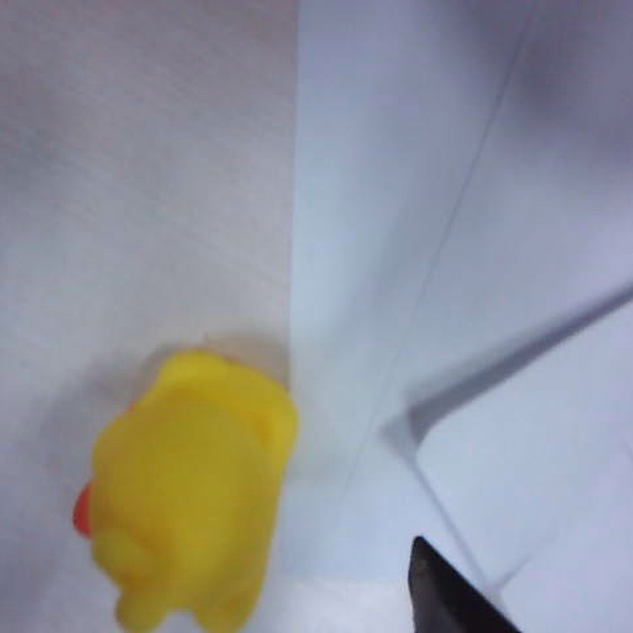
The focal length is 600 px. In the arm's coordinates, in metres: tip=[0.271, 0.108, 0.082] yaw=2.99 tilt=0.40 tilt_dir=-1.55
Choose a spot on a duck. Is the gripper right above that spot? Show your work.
Duck: pixel (189, 507)
Spot straight below the gripper: (181, 547)
Gap right in the picture ≈ 0.001 m
Gap up in the picture ≈ 0.005 m
Picture right, in the arm's axes = (cos(yaw), sin(yaw)) = (cos(2.99), sin(2.99)) = (-0.989, 0.151)
Picture up, in the arm's axes = (-sin(yaw), cos(yaw)) = (-0.151, -0.989)
Move = gap right * picture right + gap up * picture up = 0.001 * (-0.989, 0.151) + 0.005 * (-0.151, -0.989) = (-0.002, -0.005) m
Target = tip + move = (0.271, 0.108) + (-0.002, -0.005) = (0.269, 0.103) m
Length of the move = sqrt((-0.002)^2 + (-0.005)^2) = 0.005 m
Lined up (within 0.02 m)? 0.005 < 0.02, so yes
